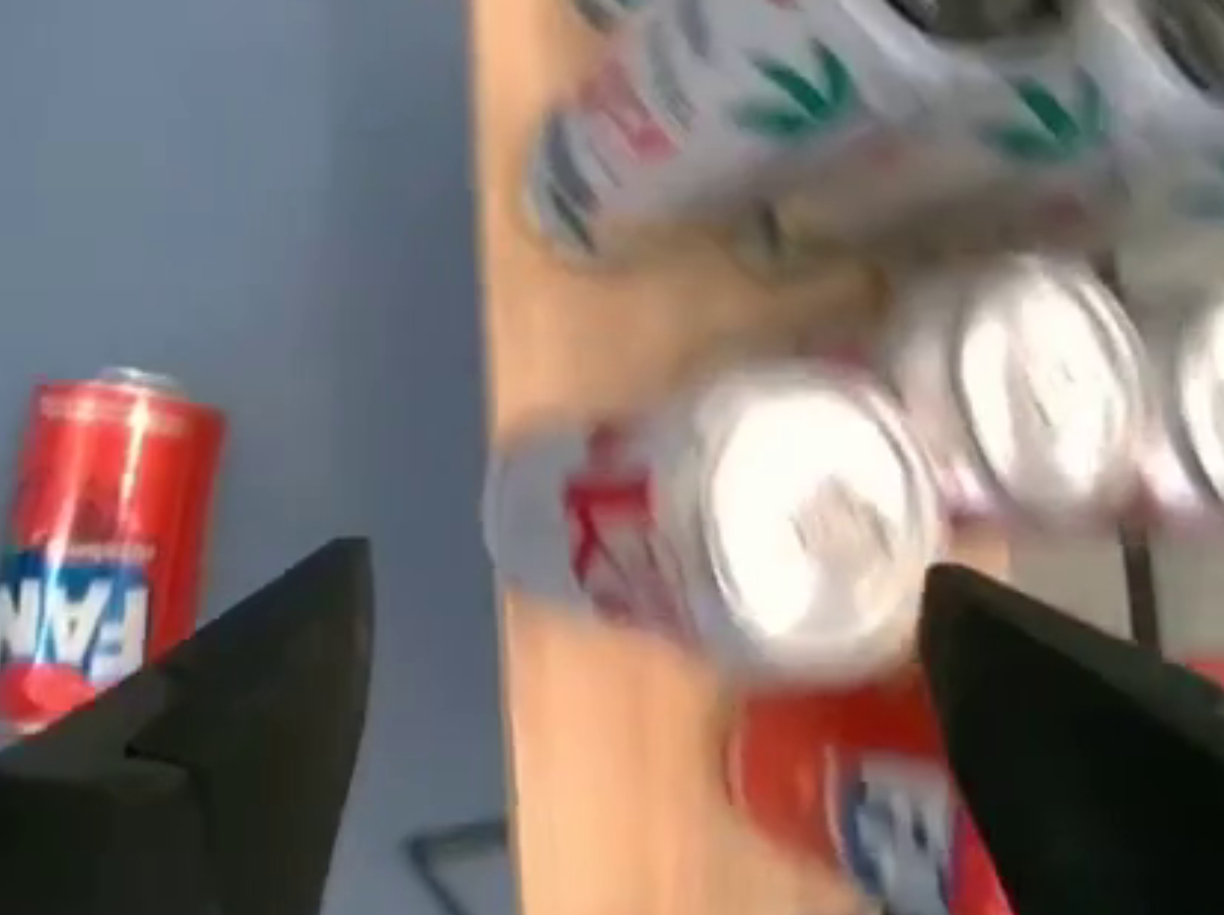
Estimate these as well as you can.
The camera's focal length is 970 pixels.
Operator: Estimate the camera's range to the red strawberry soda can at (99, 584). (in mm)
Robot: 306
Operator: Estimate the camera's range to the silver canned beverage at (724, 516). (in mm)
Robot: 168
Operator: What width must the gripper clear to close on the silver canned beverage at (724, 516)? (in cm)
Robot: 5.2
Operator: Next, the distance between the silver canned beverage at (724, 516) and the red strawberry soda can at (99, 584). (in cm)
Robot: 22.7
